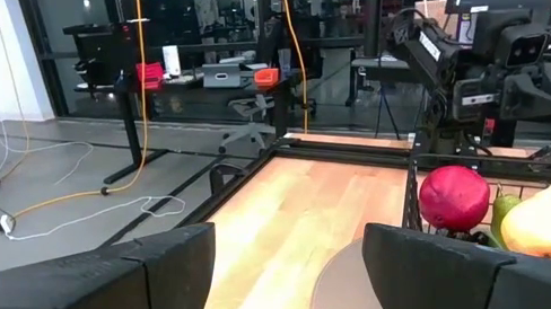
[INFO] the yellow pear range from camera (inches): 14
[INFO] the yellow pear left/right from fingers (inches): right 11
